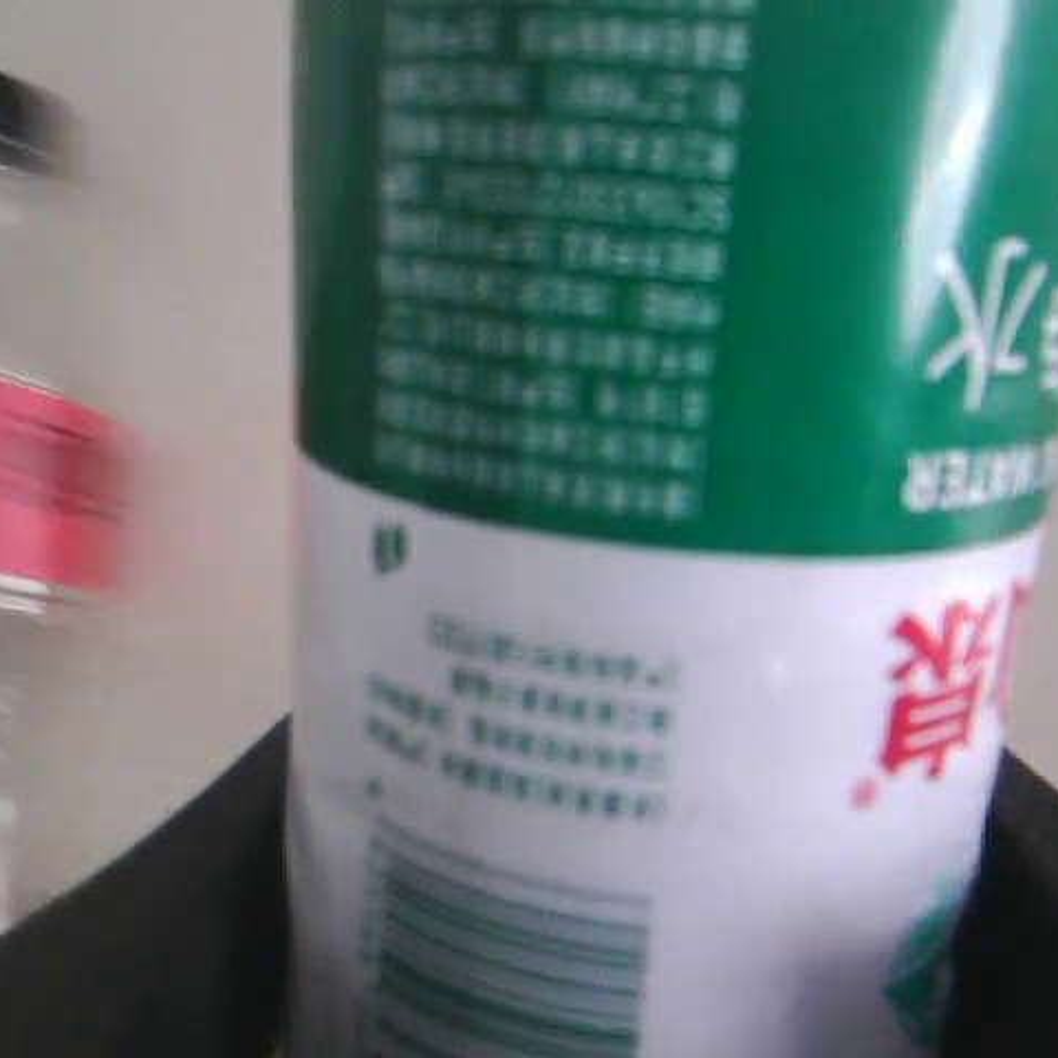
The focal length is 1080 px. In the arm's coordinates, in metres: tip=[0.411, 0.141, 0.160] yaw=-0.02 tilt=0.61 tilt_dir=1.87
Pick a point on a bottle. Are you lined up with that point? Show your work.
Bottle: pixel (18, 474)
Where the gripper would land if it went straight down: (620, 773)
Offset right in the picture ≈ -0.171 m
Offset up in the picture ≈ 0.064 m
Picture right, in the arm's axes = (cos(yaw), sin(yaw)) = (cos(-0.02), sin(-0.02)) = (1.000, -0.020)
Picture up, in the arm's axes = (-sin(yaw), cos(yaw)) = (0.020, 1.000)
Move = offset right · picture right + offset up · picture up = -0.171 · (1.000, -0.020) + 0.064 · (0.020, 1.000) = (-0.170, 0.067) m
Target = tip + move = (0.411, 0.141) + (-0.170, 0.067) = (0.241, 0.208) m
Length of the move = √((-0.170)² + 0.067²) = 0.183 m
Lined up (within 0.02 m)? 0.183 ≥ 0.02, so no
